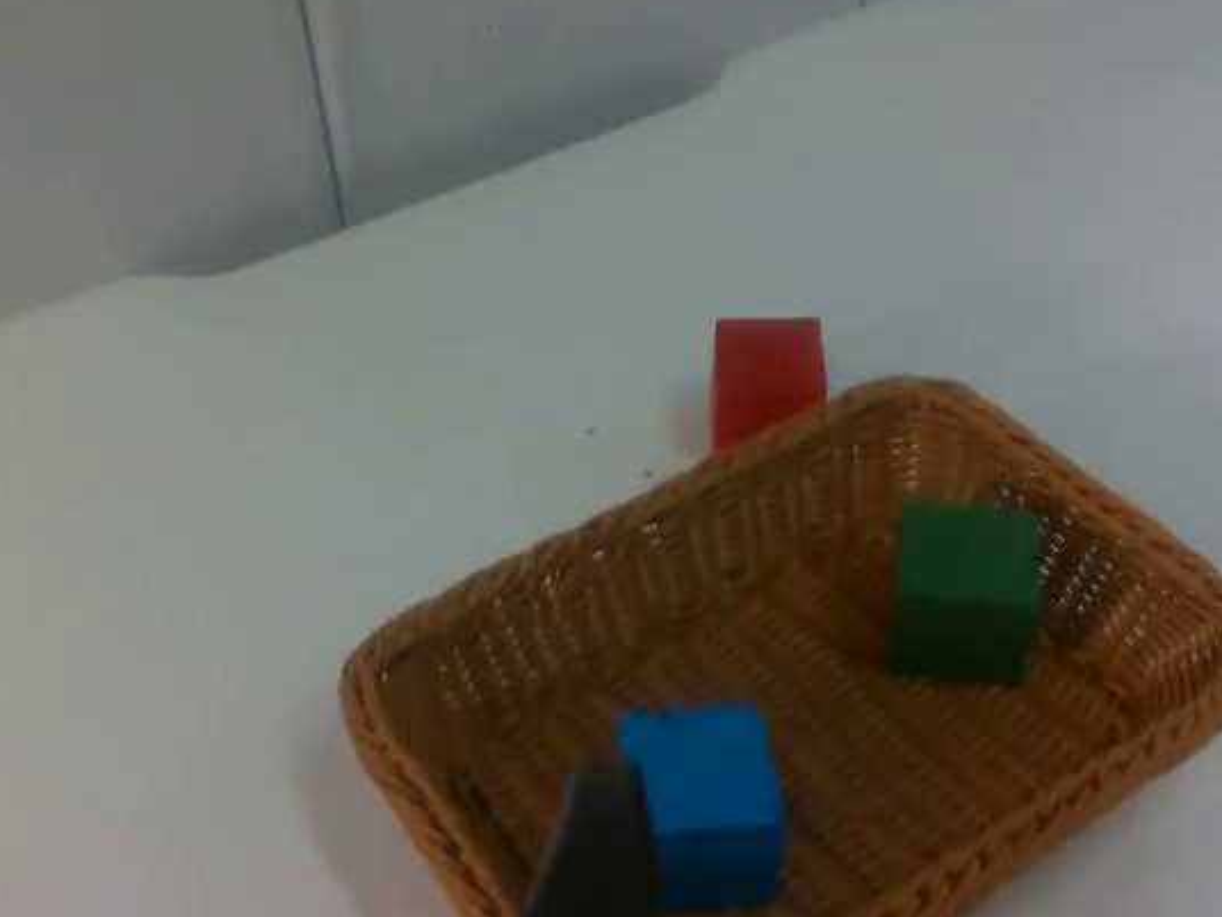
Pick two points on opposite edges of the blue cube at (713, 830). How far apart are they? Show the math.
Real size ≈ 6.9 cm
Edges: (686, 708), (731, 909)
Apparent size = √((731 − 686)² + (909 − 708)²) = 206 px
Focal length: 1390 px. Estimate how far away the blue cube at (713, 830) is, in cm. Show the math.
Depth = focal length × real size / apparent size = 1390 × 6.9 / 206 = 46.6 cm
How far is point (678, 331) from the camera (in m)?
0.730
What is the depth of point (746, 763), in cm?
46.2
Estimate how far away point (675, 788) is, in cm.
45.7
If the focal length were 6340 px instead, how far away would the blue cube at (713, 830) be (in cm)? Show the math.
Depth = focal length × real size / apparent size = 6340 × 6.9 / 206 = 212.4 cm
